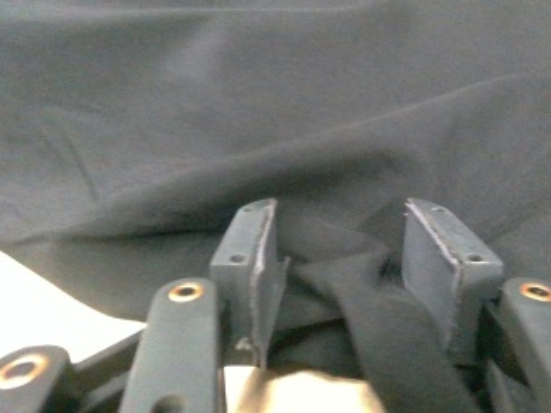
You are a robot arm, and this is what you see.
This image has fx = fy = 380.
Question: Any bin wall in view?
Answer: no

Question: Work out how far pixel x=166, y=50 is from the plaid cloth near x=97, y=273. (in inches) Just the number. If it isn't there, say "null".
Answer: null

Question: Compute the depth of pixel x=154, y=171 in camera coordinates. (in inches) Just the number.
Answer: 5.4

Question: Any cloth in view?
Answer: yes

